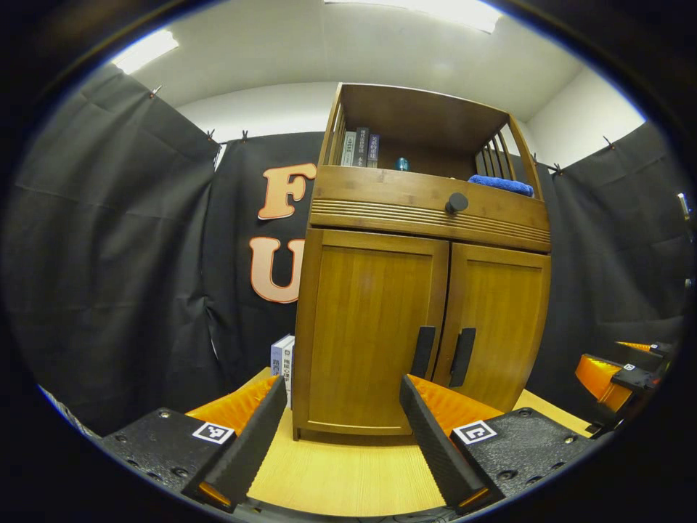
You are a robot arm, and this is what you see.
Estimate the distance from the camera to the book at pixel (x=282, y=359). Give it in centimeters.
~33.8 cm
Give the depth of the round dark knob at pixel (x=456, y=203) relative to the camera. Give it in centimeters.
~21.3 cm
I want to know how far the spot at (x=338, y=217) is from the camera. Give it in centimeters.
~22.7 cm
